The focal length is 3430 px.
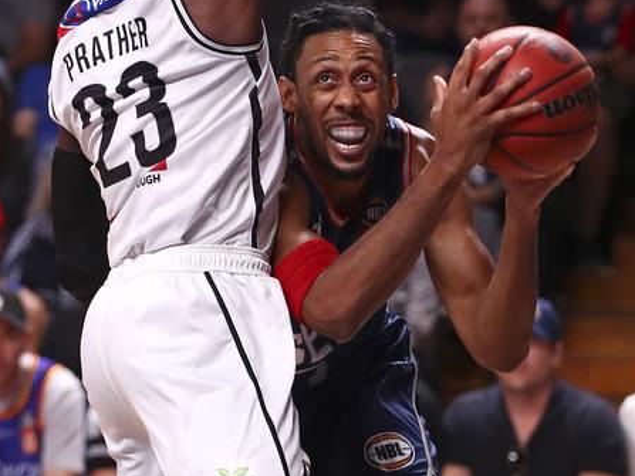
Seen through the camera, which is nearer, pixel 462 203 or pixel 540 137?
pixel 540 137

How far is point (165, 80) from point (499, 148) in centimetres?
74

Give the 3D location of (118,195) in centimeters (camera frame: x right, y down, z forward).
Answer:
(-42, -9, 723)

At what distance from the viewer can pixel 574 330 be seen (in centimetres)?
1541

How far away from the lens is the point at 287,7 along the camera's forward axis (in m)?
15.2

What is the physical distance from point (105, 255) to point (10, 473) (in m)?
4.60

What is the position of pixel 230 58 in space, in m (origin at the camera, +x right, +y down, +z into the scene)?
(-0.18, -0.37, 7.10)

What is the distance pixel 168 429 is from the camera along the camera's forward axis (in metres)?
6.81

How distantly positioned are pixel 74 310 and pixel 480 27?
2598mm

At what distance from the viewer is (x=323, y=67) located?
25.0 feet

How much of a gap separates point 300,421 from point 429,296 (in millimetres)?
5746

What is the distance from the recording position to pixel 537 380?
12.3 metres

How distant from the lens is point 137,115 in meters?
7.15

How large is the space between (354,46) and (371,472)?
1137mm

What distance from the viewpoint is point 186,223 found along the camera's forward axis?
7.01 m

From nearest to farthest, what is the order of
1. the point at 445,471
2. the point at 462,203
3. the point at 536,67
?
the point at 536,67
the point at 462,203
the point at 445,471

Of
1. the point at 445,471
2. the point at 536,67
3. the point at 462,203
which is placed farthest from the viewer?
the point at 445,471

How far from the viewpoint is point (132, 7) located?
23.7ft

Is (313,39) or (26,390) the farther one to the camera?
(26,390)

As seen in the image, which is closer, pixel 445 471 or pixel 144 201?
pixel 144 201

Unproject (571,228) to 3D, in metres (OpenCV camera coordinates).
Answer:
(1.18, -0.05, 15.94)

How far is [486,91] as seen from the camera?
21.8 ft

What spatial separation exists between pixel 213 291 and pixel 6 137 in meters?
8.78
